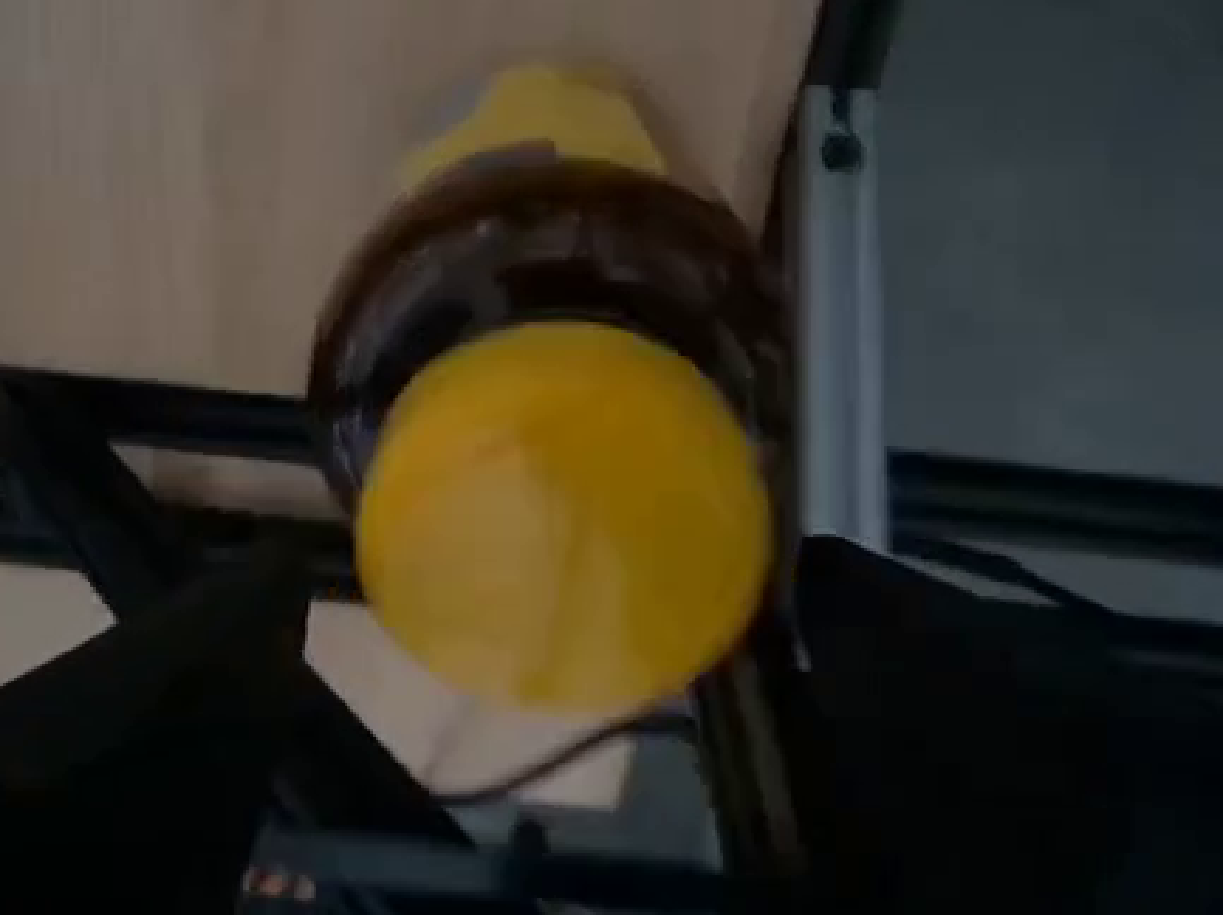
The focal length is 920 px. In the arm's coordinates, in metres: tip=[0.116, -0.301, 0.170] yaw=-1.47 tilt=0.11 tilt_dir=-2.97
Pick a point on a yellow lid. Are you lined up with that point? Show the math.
Yellow lid: pixel (566, 498)
Going straight down, the gripper lands at: (565, 581)
Gap right in the image ≈ -0.001 m
Gap up in the image ≈ 0.016 m
Image right, in the arm's axes = (cos(yaw), sin(yaw)) = (cos(-1.47), sin(-1.47)) = (0.101, -0.995)
Image up, in the arm's axes = (-sin(yaw), cos(yaw)) = (0.995, 0.101)
Move = gap right · image right + gap up · image up = -0.001 · (0.101, -0.995) + 0.016 · (0.995, 0.101) = (0.016, 0.003) m
New position = tip + move = (0.116, -0.301) + (0.016, 0.003) = (0.132, -0.298) m
Length of the move = √(0.016² + 0.003²) = 0.016 m
Lined up (within 0.02 m)? 0.016 < 0.02, so yes
